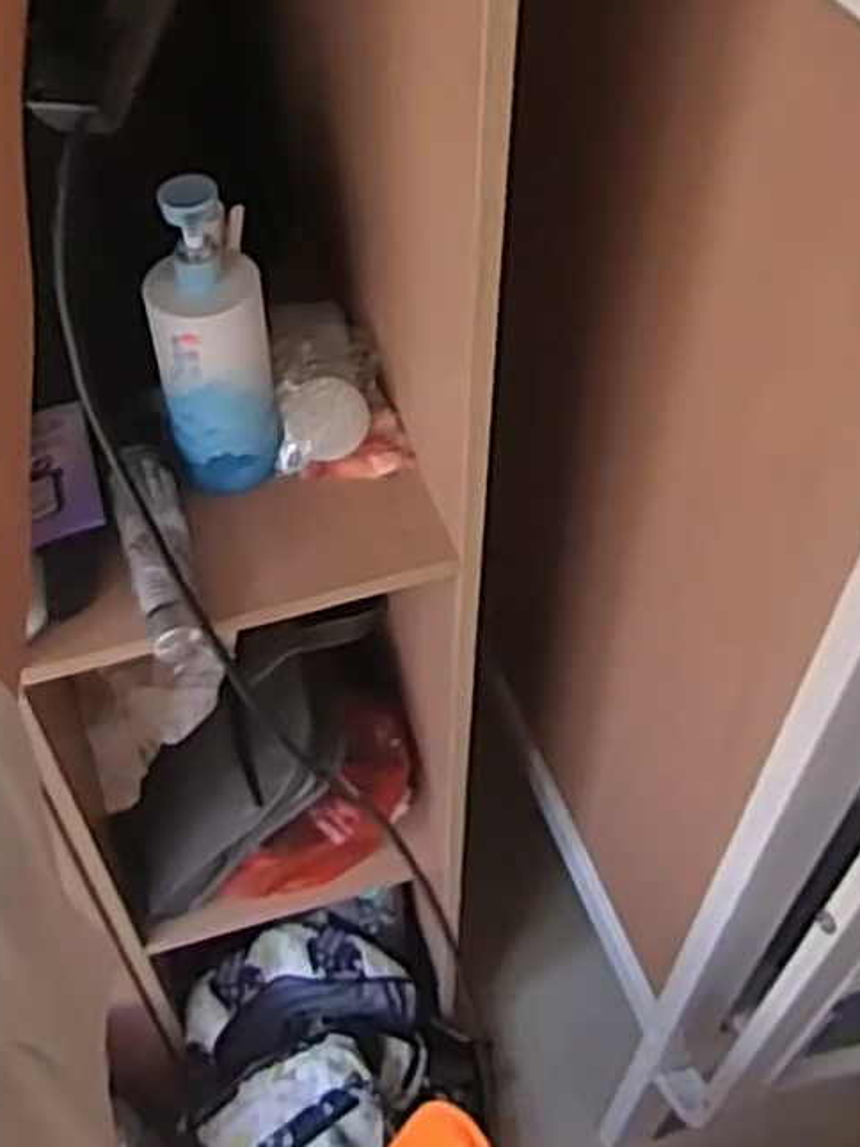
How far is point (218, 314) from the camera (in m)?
0.778
